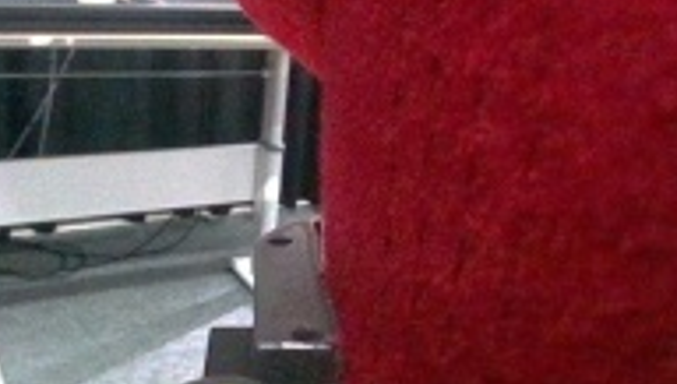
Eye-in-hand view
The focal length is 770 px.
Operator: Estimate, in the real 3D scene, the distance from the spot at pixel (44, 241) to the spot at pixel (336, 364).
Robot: 2.25 metres
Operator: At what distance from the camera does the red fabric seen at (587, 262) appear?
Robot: 0.05 metres
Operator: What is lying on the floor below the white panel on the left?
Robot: Dark cables are lying on the floor below the panel.
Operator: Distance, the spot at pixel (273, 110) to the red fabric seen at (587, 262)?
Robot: 1.83 metres
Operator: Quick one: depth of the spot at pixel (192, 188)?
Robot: 1.84 metres
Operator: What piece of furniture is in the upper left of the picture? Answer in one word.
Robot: Table
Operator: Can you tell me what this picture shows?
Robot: A fuzzy red surface fills the right side of the view, with a grey gripper part beside it and a white-framed table, dark curtains and a grey floor in the background.
